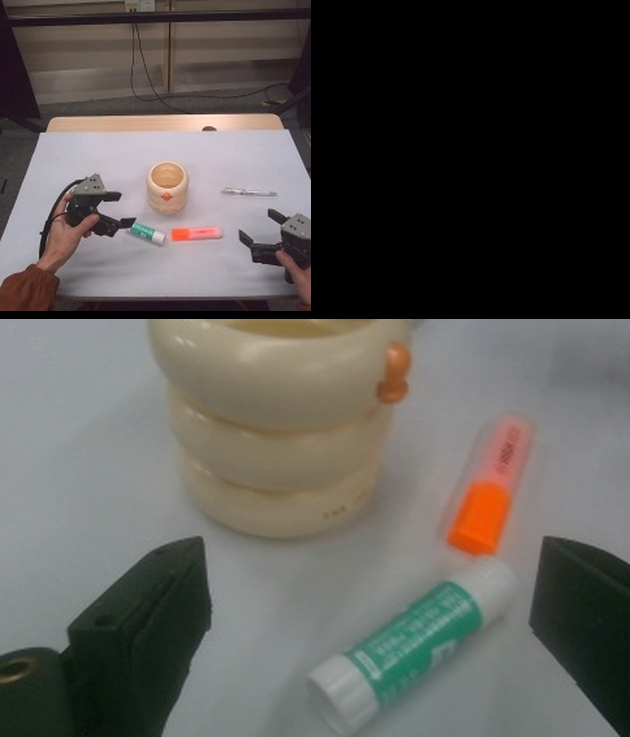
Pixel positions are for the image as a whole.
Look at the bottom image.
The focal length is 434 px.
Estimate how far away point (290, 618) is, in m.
0.19
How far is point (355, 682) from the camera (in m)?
0.15
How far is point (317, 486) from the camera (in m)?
0.18
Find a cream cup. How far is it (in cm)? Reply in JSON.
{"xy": [274, 405], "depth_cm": 14.4}
